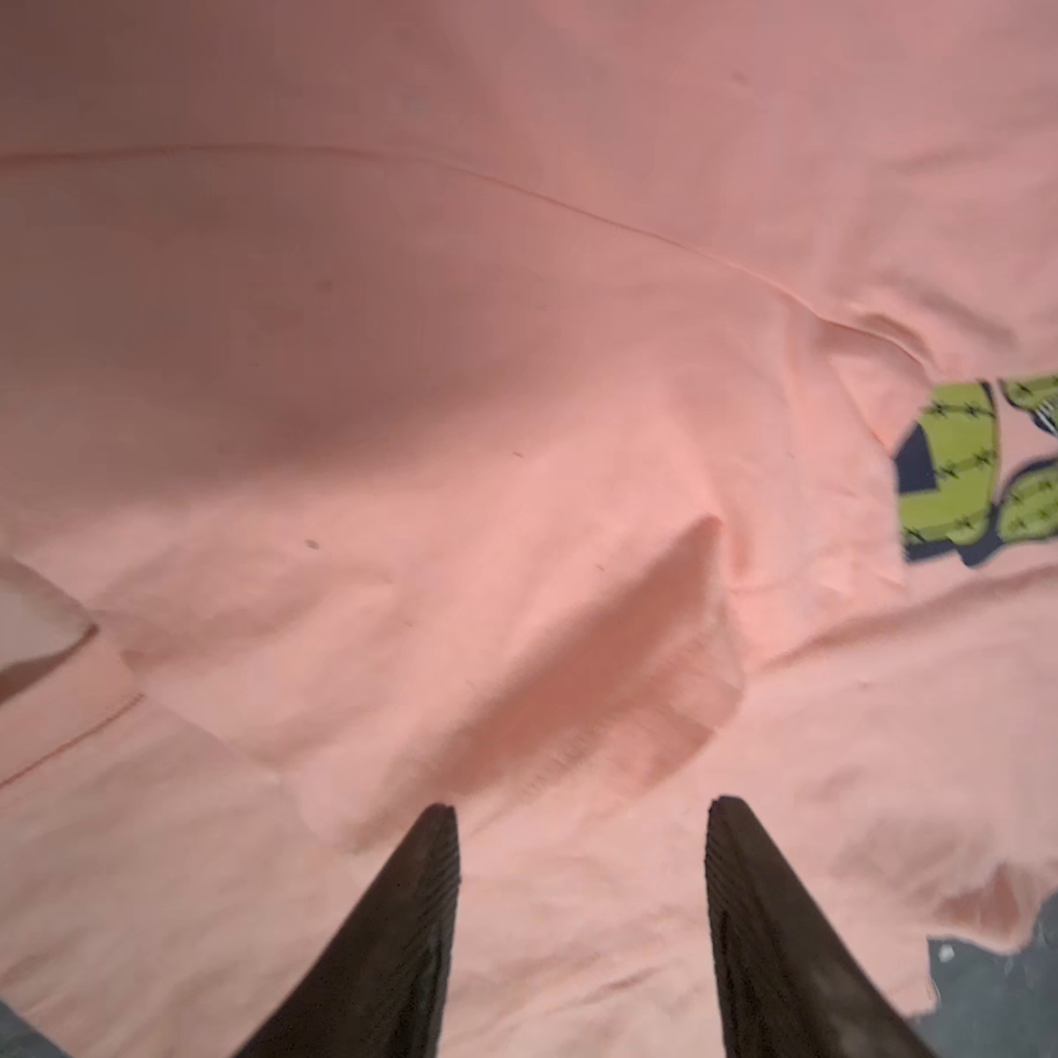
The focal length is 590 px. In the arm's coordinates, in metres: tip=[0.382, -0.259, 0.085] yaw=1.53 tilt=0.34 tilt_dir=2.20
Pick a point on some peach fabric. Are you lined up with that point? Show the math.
Peach fabric: pixel (394, 354)
Where the gripper would land: (508, 643)
Offset right in the image: about -0.024 m
Offset up in the image: about 0.071 m
Image right, in the arm's axes = (cos(yaw), sin(yaw)) = (cos(1.53), sin(1.53)) = (0.041, 0.999)
Image up, in the arm's axes = (-sin(yaw), cos(yaw)) = (-0.999, 0.041)
Move = offset right * image right + offset up * image up = -0.024 * (0.041, 0.999) + 0.071 * (-0.999, 0.041) = (-0.072, -0.021) m
Target = tip + move = (0.382, -0.259) + (-0.072, -0.021) = (0.310, -0.280) m
Distance to move = sqrt((-0.072)^2 + (-0.021)^2) = 0.075 m
Lined up (within 0.02 m)? 0.075 >= 0.02, so no
